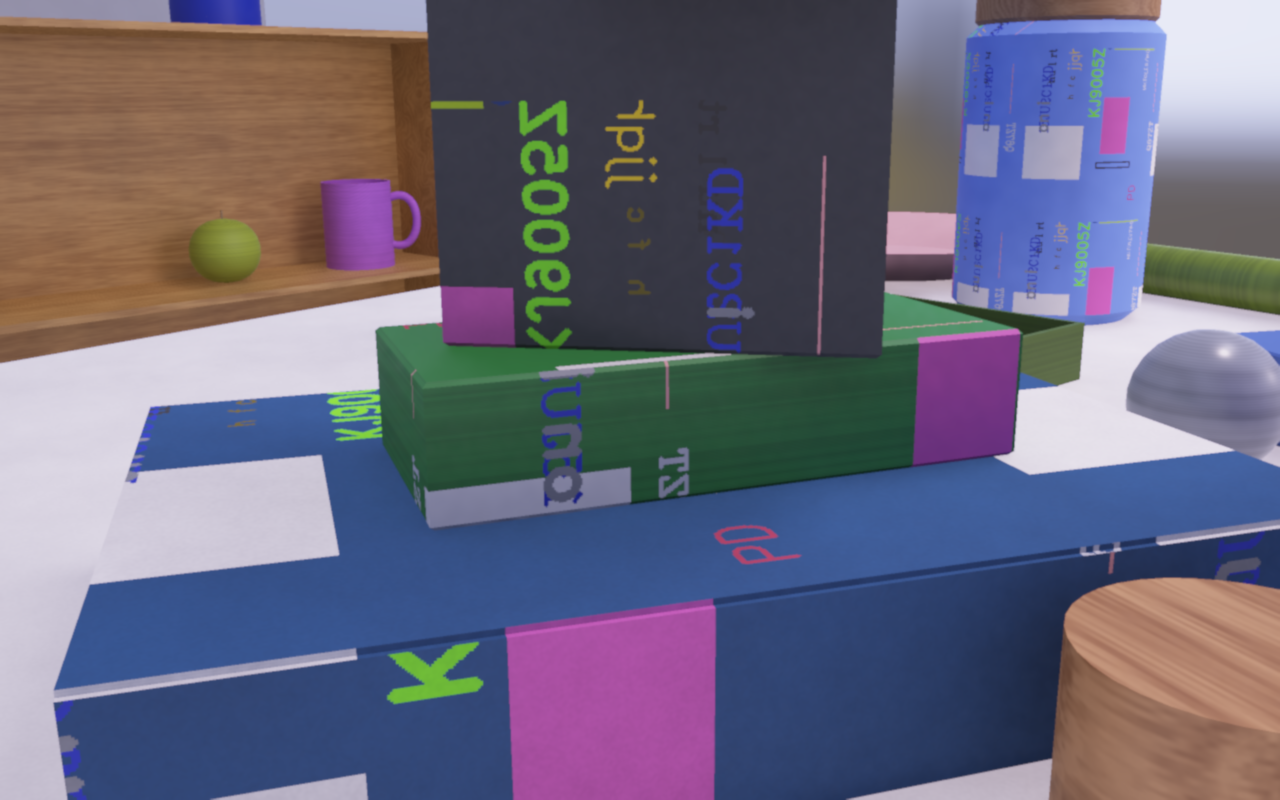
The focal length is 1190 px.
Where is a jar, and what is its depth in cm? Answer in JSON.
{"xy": [1058, 156], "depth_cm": 50.2}
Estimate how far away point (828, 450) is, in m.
0.210
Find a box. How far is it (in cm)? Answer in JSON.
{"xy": [683, 416], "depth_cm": 19.8}
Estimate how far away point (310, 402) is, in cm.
26.7
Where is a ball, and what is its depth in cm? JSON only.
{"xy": [1211, 389], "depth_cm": 30.0}
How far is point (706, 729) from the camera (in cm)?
16.6
